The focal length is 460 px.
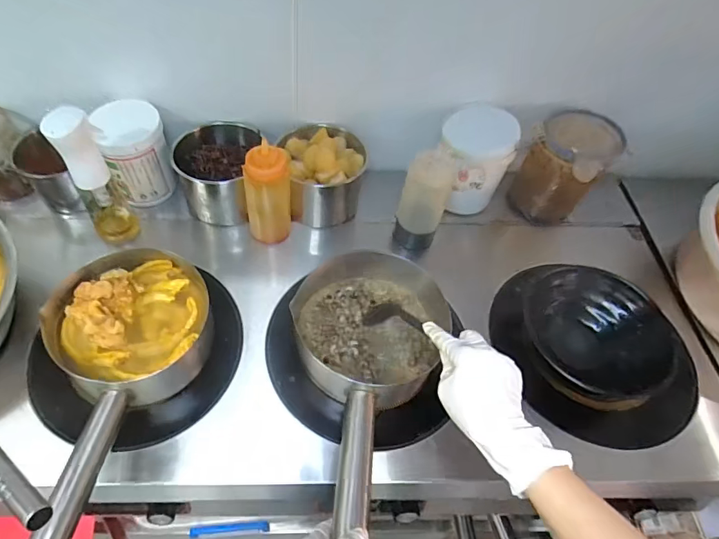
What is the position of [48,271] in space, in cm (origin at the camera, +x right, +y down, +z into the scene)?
(-60.1, 0.3, 82.6)

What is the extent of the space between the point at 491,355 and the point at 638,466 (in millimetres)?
508

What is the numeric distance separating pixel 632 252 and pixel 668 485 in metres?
0.368

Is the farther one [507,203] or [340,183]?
[507,203]

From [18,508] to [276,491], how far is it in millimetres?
890

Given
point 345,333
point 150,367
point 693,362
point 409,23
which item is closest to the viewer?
point 150,367

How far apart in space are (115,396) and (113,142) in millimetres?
354

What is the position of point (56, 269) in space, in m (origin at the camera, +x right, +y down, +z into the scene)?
(-0.589, 0.001, 0.834)

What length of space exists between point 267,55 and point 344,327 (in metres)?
0.724

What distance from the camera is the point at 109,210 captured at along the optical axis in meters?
0.687

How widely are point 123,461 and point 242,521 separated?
472mm

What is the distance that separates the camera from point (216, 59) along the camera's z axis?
1042 millimetres

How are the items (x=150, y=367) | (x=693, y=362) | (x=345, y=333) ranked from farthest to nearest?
(x=693, y=362)
(x=345, y=333)
(x=150, y=367)

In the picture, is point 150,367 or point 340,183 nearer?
point 150,367

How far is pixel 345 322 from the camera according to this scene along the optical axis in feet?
2.169

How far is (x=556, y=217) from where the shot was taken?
0.837 meters

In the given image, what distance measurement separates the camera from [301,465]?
1.175 meters

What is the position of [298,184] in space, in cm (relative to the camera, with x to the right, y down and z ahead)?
(-9.6, -13.2, 70.6)

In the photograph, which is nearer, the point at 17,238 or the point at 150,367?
the point at 150,367

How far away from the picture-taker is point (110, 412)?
0.505 m

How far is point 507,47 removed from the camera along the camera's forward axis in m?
0.898

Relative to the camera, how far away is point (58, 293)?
1.920ft

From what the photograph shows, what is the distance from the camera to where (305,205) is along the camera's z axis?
762 millimetres
